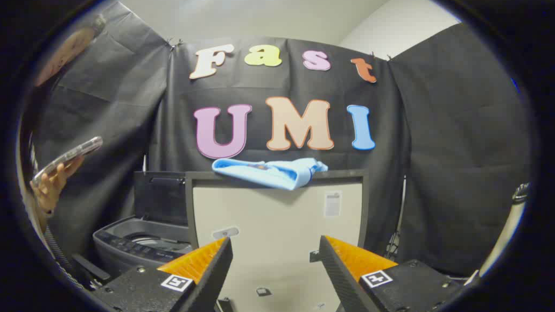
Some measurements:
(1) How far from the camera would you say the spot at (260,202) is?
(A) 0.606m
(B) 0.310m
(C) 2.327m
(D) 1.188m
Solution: B
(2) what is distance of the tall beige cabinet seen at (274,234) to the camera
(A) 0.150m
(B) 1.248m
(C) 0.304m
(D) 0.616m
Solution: C
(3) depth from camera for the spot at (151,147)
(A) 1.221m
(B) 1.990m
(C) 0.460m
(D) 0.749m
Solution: D
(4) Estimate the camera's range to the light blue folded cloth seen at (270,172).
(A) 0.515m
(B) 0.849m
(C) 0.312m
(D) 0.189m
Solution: C
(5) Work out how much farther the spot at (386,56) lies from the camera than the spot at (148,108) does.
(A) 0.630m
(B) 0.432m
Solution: B
